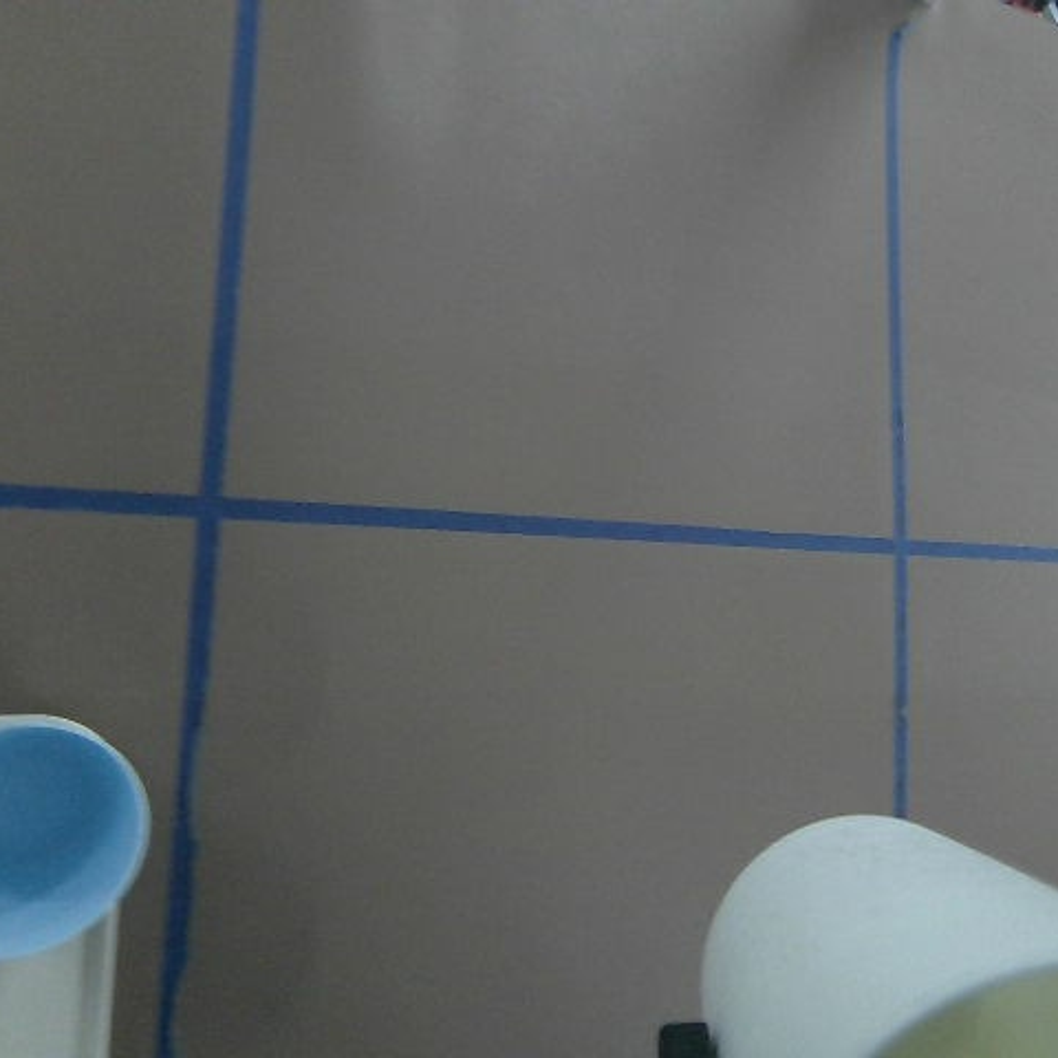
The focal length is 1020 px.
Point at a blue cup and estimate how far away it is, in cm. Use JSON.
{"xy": [45, 816], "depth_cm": 40.2}
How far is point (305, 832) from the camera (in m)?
0.456
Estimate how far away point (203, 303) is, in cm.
45.5
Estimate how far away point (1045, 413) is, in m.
0.717
